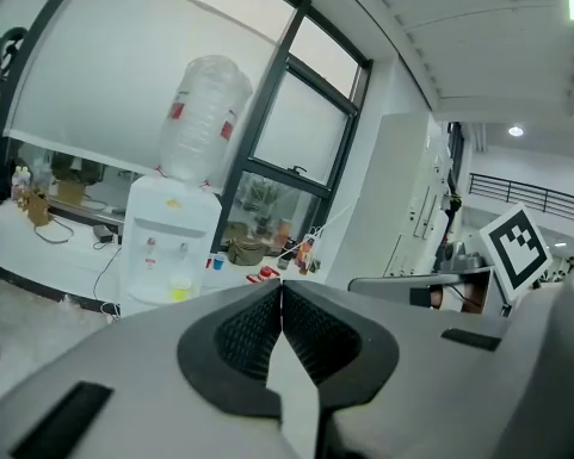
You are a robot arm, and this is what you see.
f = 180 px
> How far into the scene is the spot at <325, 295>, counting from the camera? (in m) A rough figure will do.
0.10 m.
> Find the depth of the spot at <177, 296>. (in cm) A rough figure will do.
61 cm.
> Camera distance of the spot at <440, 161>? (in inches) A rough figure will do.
50 in.
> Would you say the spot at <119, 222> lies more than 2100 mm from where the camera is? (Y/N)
N.
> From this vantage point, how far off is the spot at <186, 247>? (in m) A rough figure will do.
0.57 m.
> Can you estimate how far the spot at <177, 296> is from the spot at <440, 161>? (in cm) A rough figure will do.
209 cm.
